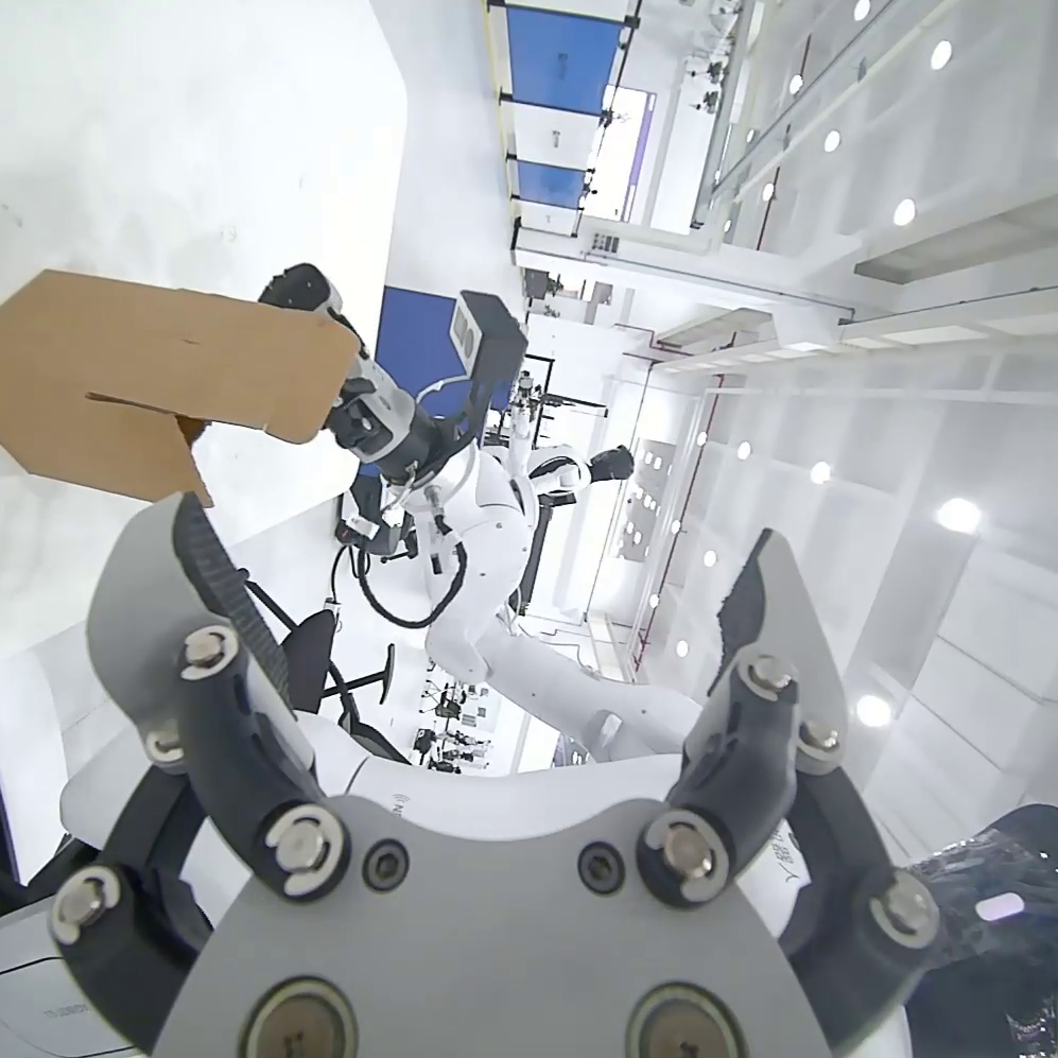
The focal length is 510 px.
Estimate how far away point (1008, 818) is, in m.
0.433
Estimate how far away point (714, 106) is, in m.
5.530
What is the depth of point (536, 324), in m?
6.598
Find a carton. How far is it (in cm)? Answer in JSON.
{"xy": [149, 384], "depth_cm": 22.0}
